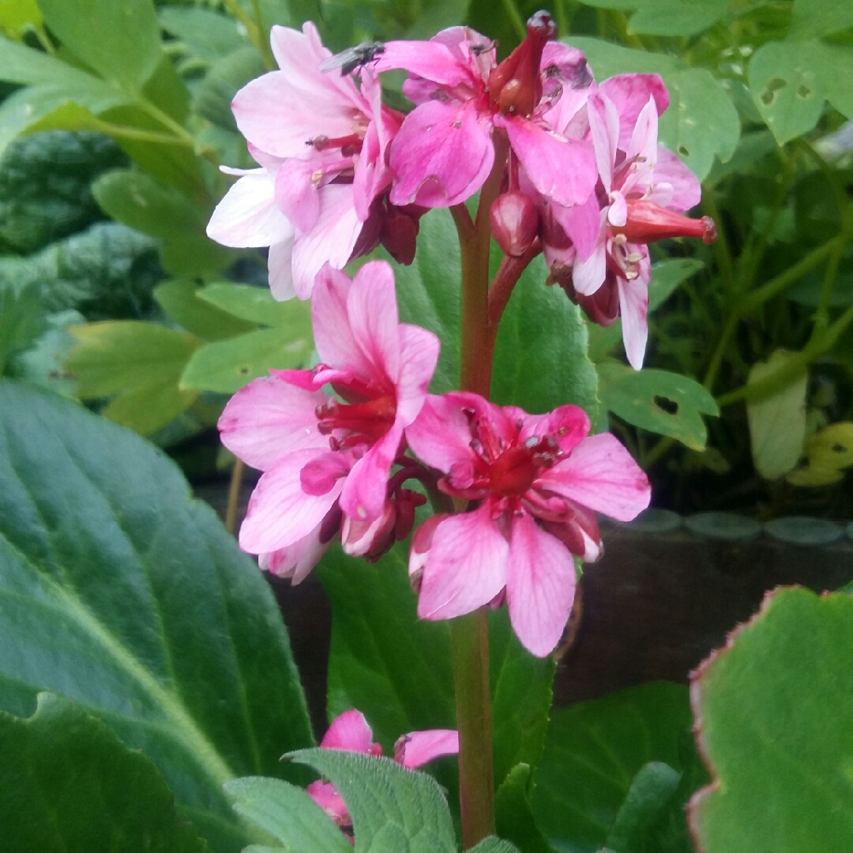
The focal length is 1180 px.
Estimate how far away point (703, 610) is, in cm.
24.5
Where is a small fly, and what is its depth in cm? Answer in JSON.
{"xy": [353, 58], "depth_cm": 11.5}
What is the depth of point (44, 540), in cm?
16.6
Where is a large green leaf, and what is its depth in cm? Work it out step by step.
Pixel: (420, 663)
Edge pixels: (320, 578), (542, 738)
Span in pixels = √((542 − 320)² + (738 − 578)²) = 274 px
True span ≈ 4.1 cm
Distance = focal length × true span ÷ span in pixels = 1180 × 4.1 ÷ 274 = 17.7 cm
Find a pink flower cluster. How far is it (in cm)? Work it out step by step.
Pixel: (450, 155)
Edge pixels: (249, 141), (696, 186)
Span in pixels = √((696 − 249)² + (186 − 141)²) = 449 px
True span ≈ 4.6 cm
Distance = focal length × true span ÷ span in pixels = 1180 × 4.6 ÷ 449 = 12.1 cm
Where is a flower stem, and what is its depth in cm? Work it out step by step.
Pixel: (472, 725)
Edge pixels: (469, 614), (476, 843)
Span in pixels = √((476 − 469)² + (843 − 614)²) = 229 px
True span ≈ 2.6 cm
Distance = focal length × true span ÷ span in pixels = 1180 × 2.6 ÷ 229 = 13.4 cm
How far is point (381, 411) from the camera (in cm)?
12.3
